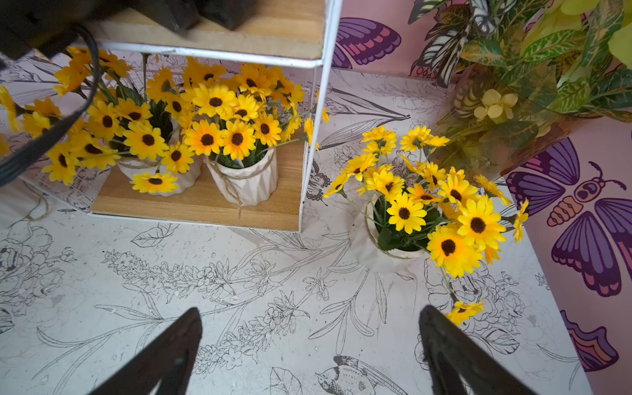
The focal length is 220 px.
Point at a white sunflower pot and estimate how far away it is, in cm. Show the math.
Pixel: (251, 183)
Edges: (215, 183), (277, 174)
Size in pixels = sqrt((277 - 215)**2 + (183 - 174)**2) = 63 px
Real size ~ 8.2 cm
Depth = focal length * real size / size in pixels = 220 * 8.2 / 63 = 28.6 cm
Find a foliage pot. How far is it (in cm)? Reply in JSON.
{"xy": [490, 145], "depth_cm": 32.3}
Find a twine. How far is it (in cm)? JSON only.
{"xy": [227, 178], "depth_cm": 27.3}
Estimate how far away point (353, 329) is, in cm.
27.8
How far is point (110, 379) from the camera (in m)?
0.061
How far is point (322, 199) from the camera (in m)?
0.358
